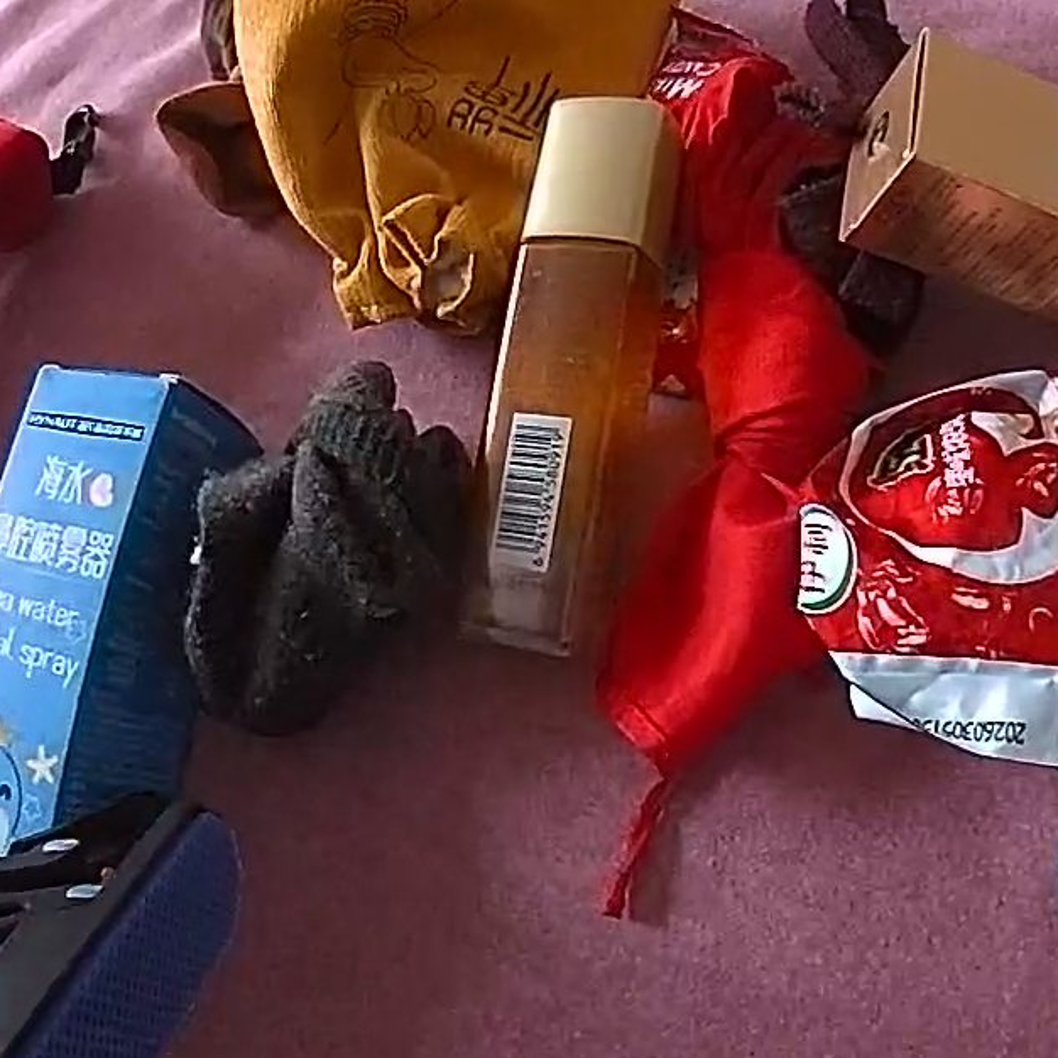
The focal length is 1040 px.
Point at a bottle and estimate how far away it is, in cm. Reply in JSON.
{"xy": [578, 343], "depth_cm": 21.0}
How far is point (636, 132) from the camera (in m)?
0.21
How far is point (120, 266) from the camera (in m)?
0.28
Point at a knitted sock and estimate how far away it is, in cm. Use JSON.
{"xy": [325, 541], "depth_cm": 19.2}
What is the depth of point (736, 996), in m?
0.20
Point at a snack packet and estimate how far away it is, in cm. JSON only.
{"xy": [955, 563], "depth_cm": 18.6}
